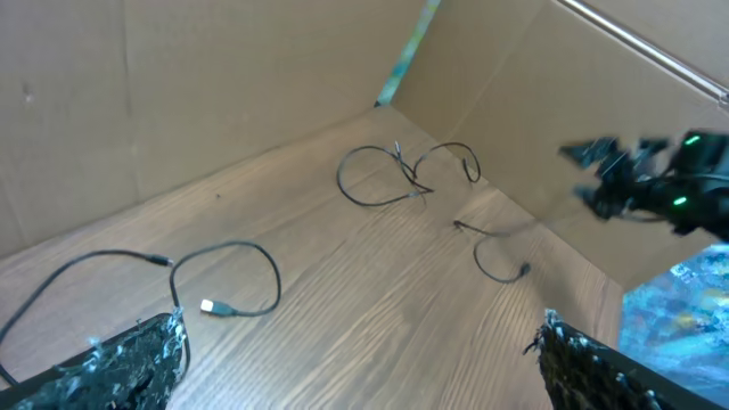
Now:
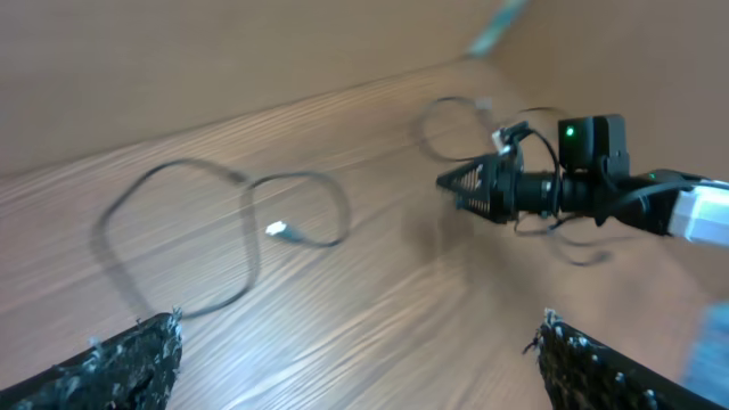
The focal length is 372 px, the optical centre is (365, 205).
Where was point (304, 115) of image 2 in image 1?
[223, 185]
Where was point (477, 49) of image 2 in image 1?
[383, 98]
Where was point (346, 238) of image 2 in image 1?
[281, 302]
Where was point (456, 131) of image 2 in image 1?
[374, 177]
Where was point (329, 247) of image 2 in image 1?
[265, 314]
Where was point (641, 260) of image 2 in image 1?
[559, 265]
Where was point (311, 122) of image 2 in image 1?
[231, 191]
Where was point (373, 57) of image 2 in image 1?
[283, 121]
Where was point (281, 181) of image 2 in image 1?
[206, 256]
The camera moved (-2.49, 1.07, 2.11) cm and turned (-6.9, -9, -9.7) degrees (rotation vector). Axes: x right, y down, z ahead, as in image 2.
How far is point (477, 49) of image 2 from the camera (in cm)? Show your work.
In image 1: (383, 98)
Lens distortion: small
With the camera's turn undone = (383, 98) rotated by (6.9, 9, 9.7) degrees = (468, 54)
Shift in x = 468 - 477 = -9 px, too small to triangulate
Estimated depth ≈ 98.7 cm
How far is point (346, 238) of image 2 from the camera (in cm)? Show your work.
In image 1: (281, 302)
Lens distortion: small
With the camera's turn undone = (281, 302) rotated by (6.9, 9, 9.7) degrees = (331, 244)
Shift in x = 331 - 346 = -15 px
Pixels from centre = 331 - 365 = -34 px
Depth = (focal length · move right - pixels from centre · move ahead) / shift = (372 · (-2.49) - (-34) · 2.11) / (-15) = (-926.28 - (-71.74)) / (-15) = -854.54 / (-15) = 57.0 cm
